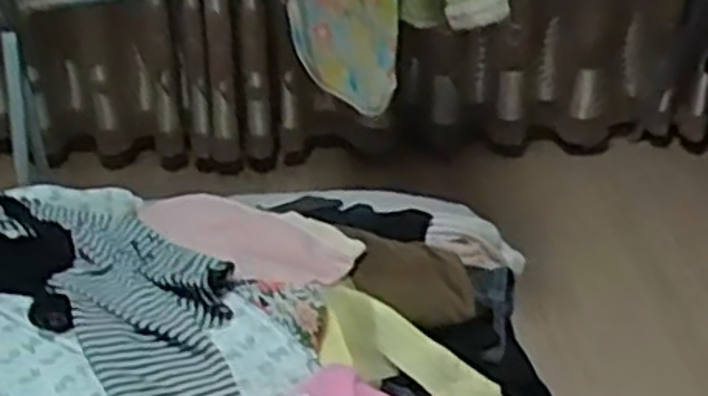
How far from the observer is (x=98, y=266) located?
3.022 ft

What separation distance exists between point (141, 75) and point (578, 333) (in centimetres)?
115.7

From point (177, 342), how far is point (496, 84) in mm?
1749

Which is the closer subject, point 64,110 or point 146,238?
point 146,238

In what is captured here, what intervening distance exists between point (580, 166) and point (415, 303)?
63.25 inches

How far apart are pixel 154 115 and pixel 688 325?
136.0 centimetres

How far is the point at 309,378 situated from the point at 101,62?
1.478 meters

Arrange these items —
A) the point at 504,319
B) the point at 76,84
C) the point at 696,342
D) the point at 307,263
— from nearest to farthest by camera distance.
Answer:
1. the point at 307,263
2. the point at 504,319
3. the point at 696,342
4. the point at 76,84

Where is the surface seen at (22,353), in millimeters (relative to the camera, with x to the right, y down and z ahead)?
(-282, 132, 797)

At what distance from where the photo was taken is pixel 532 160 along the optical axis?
2581mm

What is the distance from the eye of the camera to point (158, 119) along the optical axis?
240.2cm

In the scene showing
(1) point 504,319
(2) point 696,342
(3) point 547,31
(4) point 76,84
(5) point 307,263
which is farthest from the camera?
(3) point 547,31

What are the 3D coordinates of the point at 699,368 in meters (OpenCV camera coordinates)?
(0.711, 0.353, 1.970)

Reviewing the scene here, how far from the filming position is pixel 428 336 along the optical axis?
3.608ft

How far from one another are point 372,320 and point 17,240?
1.257 ft

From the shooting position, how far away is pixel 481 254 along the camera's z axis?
1.356 m

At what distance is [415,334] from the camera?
42.78 inches

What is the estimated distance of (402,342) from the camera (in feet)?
3.479

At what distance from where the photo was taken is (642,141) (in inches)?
107.15

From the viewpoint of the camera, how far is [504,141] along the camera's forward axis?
2582 millimetres

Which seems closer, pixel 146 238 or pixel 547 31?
pixel 146 238

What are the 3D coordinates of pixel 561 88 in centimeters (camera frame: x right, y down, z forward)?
(55.9, -29.4, 258.6)

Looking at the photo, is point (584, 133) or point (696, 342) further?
point (584, 133)
